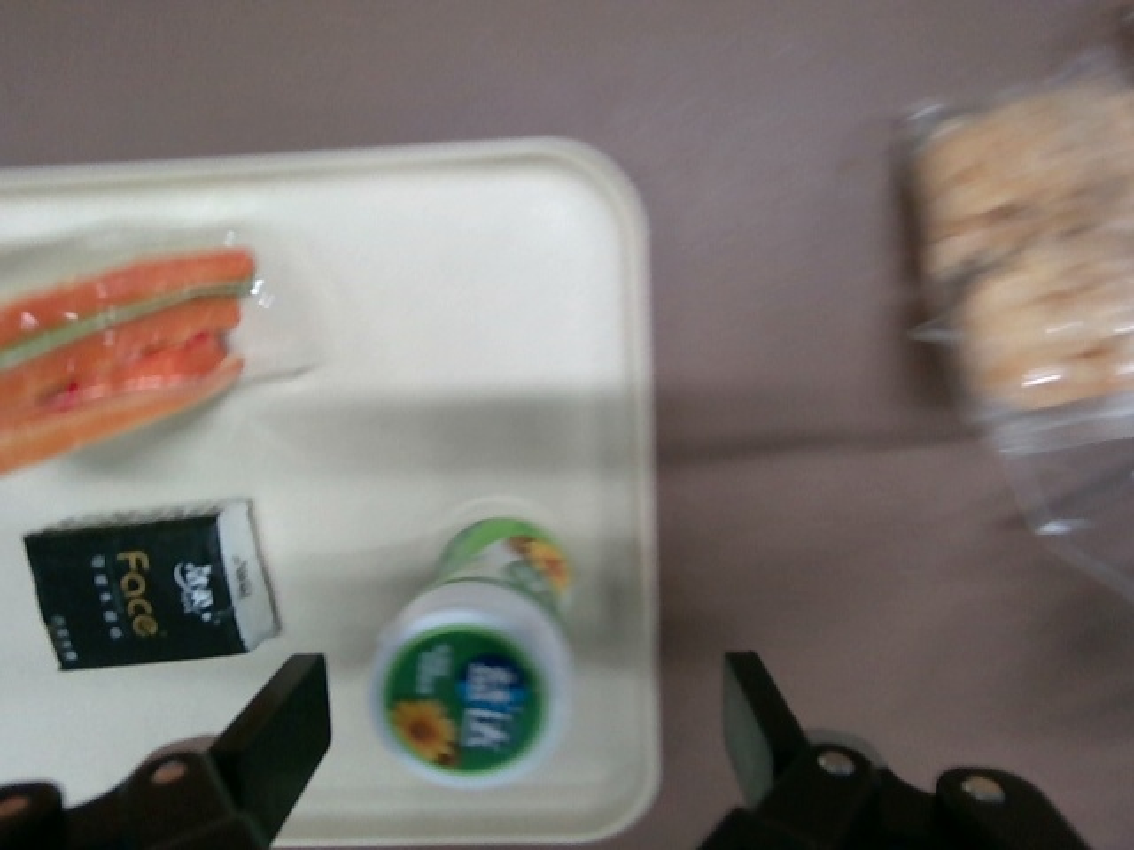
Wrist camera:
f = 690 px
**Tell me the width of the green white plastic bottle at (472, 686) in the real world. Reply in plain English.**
About 53 millimetres across.

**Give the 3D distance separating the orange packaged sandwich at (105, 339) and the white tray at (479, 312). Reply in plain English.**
Somewhere around 116 millimetres.

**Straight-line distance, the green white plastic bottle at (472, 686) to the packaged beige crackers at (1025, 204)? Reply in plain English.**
It comes to 212 millimetres.

